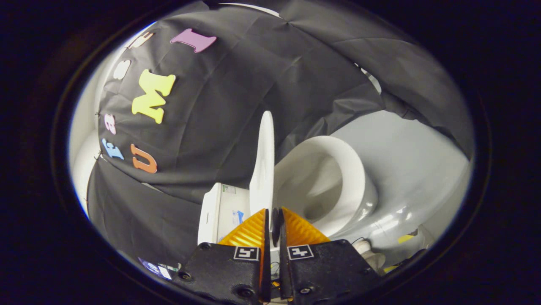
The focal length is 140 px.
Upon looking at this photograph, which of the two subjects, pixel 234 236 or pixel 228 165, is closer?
pixel 234 236

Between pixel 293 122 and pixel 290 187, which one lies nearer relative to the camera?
pixel 290 187

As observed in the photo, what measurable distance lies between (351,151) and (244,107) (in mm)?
787

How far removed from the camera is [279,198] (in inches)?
21.63

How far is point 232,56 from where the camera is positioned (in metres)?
0.603

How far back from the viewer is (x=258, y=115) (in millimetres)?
954

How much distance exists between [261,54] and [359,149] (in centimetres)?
93.1

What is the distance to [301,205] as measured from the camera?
2.010 ft

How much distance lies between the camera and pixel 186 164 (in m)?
1.028

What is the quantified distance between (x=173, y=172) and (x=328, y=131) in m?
1.478

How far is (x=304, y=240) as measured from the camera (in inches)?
3.17

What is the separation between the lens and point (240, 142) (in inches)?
41.93

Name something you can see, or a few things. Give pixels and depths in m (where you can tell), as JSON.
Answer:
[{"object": "grey floor", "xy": [405, 170]}, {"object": "white tank", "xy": [219, 212], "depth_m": 0.481}, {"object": "white toilet lid", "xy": [263, 161]}]

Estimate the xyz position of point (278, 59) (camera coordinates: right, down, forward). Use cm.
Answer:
(2.6, -71.8, 67.5)

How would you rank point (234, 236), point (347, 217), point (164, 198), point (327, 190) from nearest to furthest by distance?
point (234, 236) → point (347, 217) → point (327, 190) → point (164, 198)

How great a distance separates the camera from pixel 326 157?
1.499 feet

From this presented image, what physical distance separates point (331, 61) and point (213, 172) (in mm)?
1401

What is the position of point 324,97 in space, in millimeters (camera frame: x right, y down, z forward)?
(372, -489, 870)
